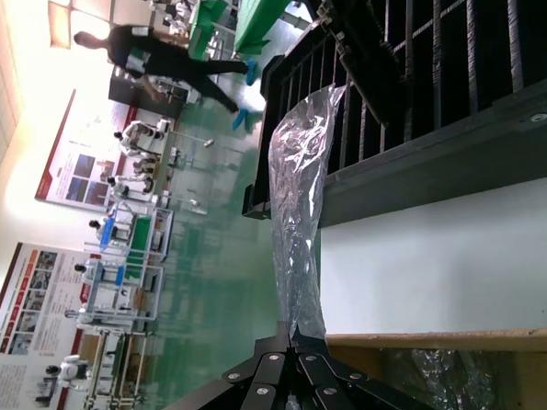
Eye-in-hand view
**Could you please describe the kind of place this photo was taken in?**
It appears to be an indoor lab or workshop with a shiny green floor, several white robot arms and posters on the wall.

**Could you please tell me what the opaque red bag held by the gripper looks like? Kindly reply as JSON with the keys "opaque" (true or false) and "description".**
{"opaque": false, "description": "The bag is not opaque red; it is clear, shiny, crinkled plastic."}

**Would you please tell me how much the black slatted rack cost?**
I'm sorry, but the price of the rack can't be told from a photo.

**Based on this photo, what's the distance between the point at column 424, row 65 and the surface at column 150, row 369?**
approximately 6.42m

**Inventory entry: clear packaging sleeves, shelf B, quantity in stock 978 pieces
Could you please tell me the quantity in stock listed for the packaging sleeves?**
978 pieces

